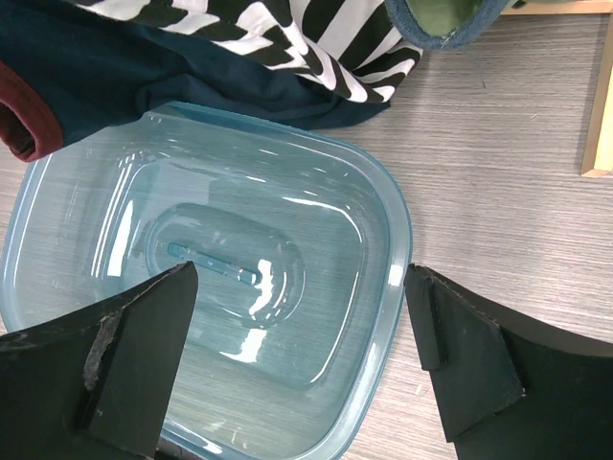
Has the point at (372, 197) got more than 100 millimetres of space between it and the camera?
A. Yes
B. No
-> A. Yes
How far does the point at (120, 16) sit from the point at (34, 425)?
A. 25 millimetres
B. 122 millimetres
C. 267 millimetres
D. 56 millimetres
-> B. 122 millimetres
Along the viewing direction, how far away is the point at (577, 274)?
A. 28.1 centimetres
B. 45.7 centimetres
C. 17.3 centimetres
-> A. 28.1 centimetres
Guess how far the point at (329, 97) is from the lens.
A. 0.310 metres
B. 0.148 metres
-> A. 0.310 metres
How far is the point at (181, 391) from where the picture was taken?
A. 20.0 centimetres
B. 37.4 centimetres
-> B. 37.4 centimetres
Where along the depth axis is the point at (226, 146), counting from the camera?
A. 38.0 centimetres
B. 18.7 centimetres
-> A. 38.0 centimetres
